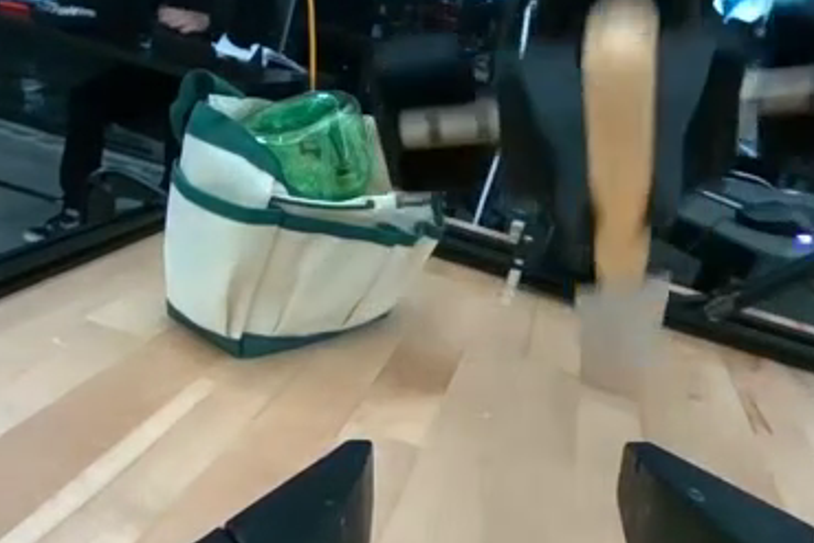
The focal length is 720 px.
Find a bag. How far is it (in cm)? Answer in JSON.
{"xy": [293, 267], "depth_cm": 44.8}
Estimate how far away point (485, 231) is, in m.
0.84
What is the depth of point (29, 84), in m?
3.35
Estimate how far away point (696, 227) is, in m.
1.04
